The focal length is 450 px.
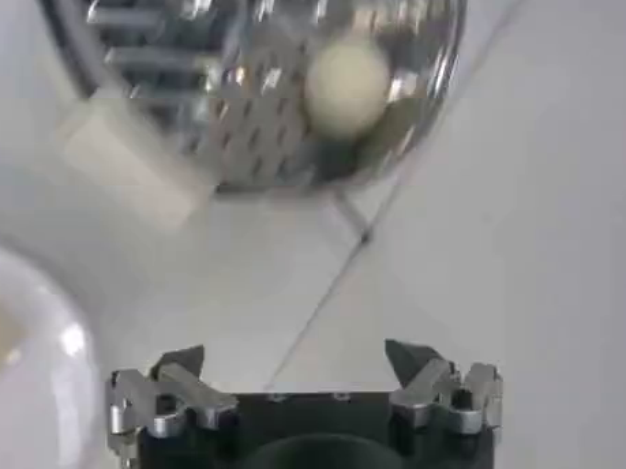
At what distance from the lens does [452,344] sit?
1.545ft

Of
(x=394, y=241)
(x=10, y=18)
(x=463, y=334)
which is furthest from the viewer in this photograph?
(x=394, y=241)

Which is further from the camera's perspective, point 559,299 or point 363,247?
point 363,247

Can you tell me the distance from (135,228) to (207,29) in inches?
7.85

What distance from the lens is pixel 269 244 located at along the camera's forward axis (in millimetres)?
498

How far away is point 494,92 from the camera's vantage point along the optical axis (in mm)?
699

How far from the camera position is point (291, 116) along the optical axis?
1.170 feet

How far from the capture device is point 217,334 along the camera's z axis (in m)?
0.478

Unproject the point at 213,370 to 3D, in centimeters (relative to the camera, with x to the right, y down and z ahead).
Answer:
(-11.0, 14.9, 47.9)

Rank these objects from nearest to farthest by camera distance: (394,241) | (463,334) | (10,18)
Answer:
(10,18) → (463,334) → (394,241)

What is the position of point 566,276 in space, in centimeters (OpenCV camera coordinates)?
(24.3, 4.0, 44.5)

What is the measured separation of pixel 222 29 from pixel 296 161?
11.2cm

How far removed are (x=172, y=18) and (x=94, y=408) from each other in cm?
35.0

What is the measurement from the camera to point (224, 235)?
0.469 m

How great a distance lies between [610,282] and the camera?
41.5 cm

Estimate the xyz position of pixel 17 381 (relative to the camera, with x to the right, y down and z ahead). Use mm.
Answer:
(-261, 129, 366)

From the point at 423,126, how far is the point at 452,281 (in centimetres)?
22.7

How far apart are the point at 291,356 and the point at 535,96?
482 mm

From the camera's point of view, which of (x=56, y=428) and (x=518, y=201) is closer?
(x=56, y=428)

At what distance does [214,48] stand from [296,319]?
32.2cm

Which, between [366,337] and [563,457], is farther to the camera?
[366,337]

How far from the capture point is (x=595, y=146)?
0.522 metres

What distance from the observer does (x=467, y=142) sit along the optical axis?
65.8 centimetres
